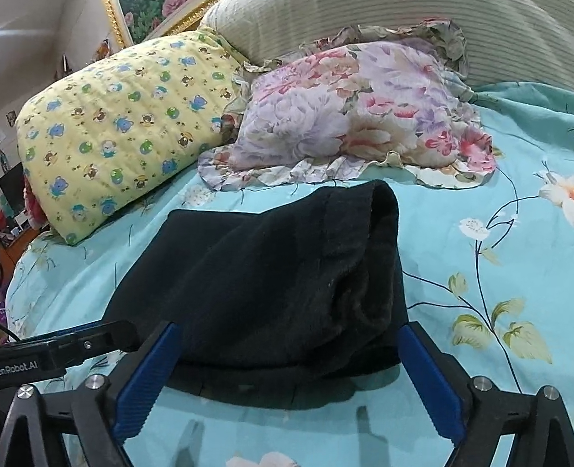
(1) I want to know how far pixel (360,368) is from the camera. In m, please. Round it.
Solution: 0.16
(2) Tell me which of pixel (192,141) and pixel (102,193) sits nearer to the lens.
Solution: pixel (102,193)
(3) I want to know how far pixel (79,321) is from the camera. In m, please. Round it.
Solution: 0.29
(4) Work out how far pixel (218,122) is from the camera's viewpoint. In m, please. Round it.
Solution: 0.51
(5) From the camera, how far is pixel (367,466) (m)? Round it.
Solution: 0.12
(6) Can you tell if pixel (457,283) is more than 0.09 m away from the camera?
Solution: Yes
